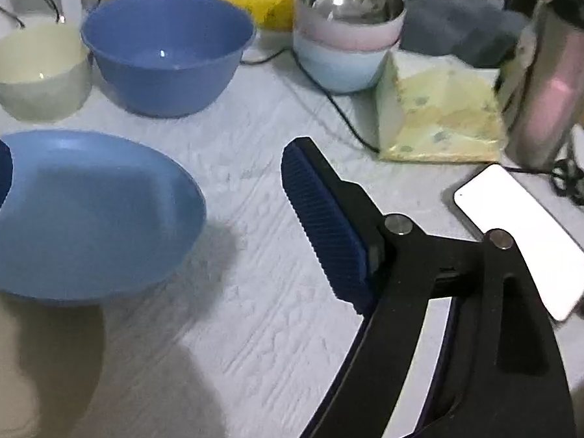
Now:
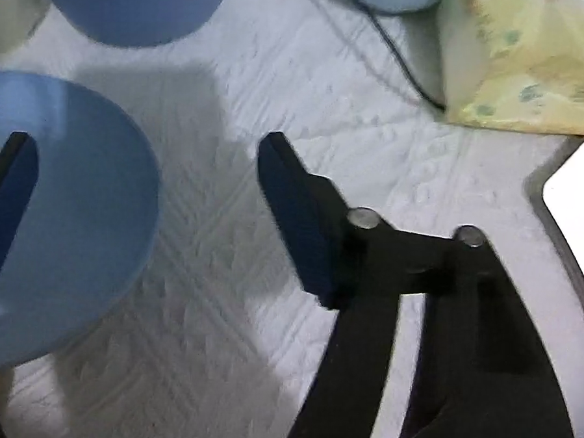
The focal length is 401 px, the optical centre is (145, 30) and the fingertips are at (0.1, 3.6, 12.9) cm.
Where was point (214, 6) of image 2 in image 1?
[219, 91]
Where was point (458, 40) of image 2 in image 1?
[387, 106]
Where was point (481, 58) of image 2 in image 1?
[399, 116]
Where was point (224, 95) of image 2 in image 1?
[230, 150]
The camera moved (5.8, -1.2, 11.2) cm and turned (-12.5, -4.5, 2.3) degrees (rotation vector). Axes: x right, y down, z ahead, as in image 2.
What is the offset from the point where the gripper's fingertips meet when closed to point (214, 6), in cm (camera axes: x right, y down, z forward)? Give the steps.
In image 1: (219, 91)
Lens distortion: too large to triangulate
Depth: about 25.2 cm
Right of the camera = (x - centre x) * depth / focal length = (214 - 145) * 25.2 / 401 = 4.3 cm
Down from the camera = (y - centre y) * depth / focal length = (6 - 30) * 25.2 / 401 = -1.5 cm
From the fingertips = (right, down, depth) - fingertips = (4.3, -1.5, 25.2) - (0.1, 3.6, 12.9) = (4.2, -5.1, 12.3) cm
Between the fingers? no
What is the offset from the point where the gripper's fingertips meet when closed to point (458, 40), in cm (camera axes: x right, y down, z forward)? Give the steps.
In image 1: (387, 106)
Lens distortion: too large to triangulate
Depth: about 17.8 cm
Right of the camera: about 18.0 cm
Down from the camera: about 0.6 cm
From the fingertips = (right, down, depth) - fingertips = (18.0, 0.6, 17.8) - (0.1, 3.6, 12.9) = (17.9, -3.0, 4.9) cm
Between the fingers? no
